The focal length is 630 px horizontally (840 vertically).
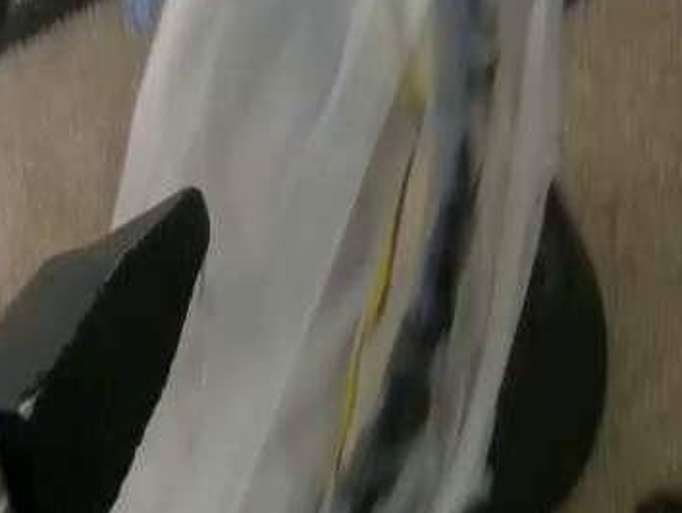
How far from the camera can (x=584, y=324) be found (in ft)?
1.170

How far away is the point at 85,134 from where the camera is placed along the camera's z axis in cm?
70.0

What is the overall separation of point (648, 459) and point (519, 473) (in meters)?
0.073

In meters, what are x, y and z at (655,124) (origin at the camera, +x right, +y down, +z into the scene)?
(0.191, -0.060, 0.357)

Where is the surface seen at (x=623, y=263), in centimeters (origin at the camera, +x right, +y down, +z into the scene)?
(16.7, 0.3, 35.4)

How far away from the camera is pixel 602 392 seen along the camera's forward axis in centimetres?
34.8

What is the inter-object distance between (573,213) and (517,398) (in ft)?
0.304

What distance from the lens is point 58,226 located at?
69.3cm

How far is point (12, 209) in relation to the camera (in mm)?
752

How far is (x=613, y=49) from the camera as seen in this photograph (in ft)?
1.252

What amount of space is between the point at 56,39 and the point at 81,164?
0.161 meters

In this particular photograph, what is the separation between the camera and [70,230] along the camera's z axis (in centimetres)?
67.8

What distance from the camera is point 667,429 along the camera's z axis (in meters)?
0.326

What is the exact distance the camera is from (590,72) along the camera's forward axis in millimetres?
388

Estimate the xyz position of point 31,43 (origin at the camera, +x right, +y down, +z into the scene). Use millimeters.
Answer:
(-384, -201, 805)

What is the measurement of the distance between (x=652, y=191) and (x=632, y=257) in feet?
0.105
